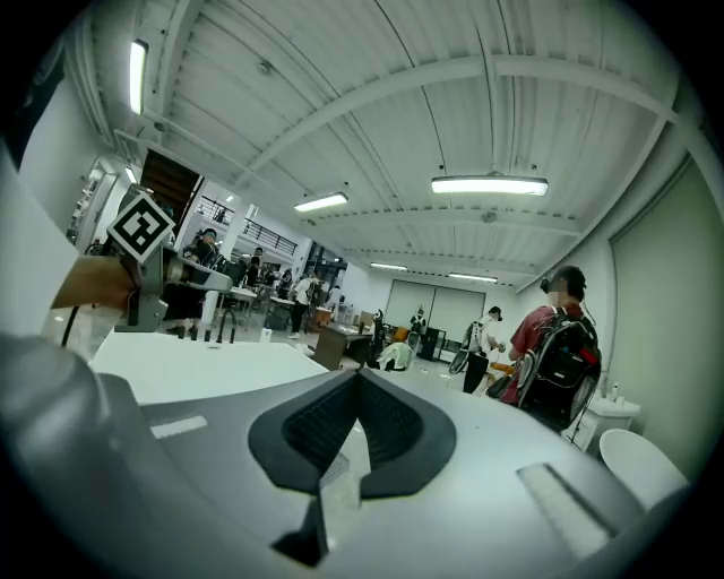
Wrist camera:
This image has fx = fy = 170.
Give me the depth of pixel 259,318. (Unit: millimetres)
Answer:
4115 mm from the camera.
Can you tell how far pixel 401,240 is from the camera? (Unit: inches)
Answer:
It's roughly 153.7 in from the lens.
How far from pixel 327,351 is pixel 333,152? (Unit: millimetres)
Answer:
~2668 mm
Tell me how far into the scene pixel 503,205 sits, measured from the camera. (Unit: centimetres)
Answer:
Looks like 179.4 cm.
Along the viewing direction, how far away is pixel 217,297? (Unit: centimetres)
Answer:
Estimated at 289.6 cm.
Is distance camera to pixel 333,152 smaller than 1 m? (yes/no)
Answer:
no
